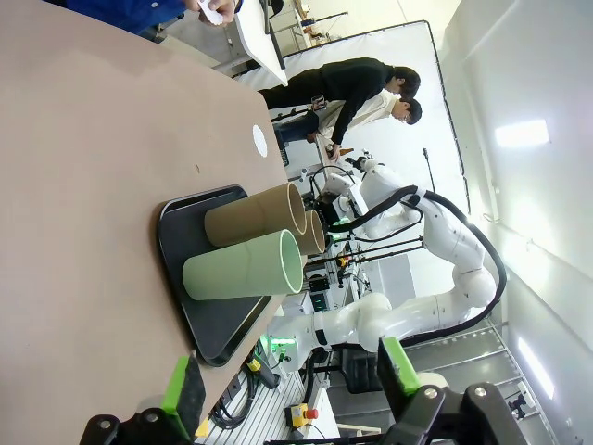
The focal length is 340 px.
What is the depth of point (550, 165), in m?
2.49
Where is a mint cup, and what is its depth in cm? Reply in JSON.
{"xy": [246, 274], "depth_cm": 41.2}
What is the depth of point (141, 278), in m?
0.38
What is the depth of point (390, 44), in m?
2.91
